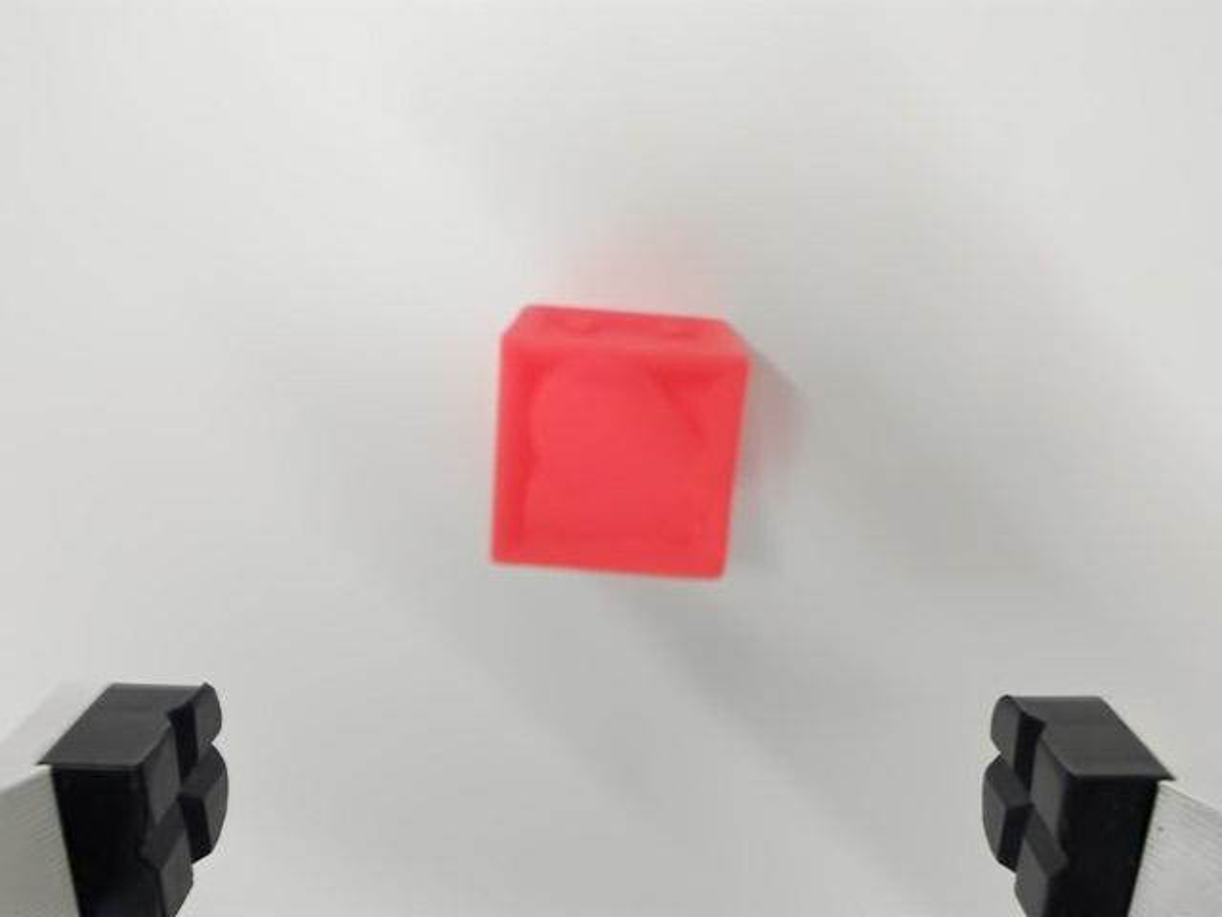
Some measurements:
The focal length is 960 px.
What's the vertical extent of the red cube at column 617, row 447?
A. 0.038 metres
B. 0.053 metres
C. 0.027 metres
B
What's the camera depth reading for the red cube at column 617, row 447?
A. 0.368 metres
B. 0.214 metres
B
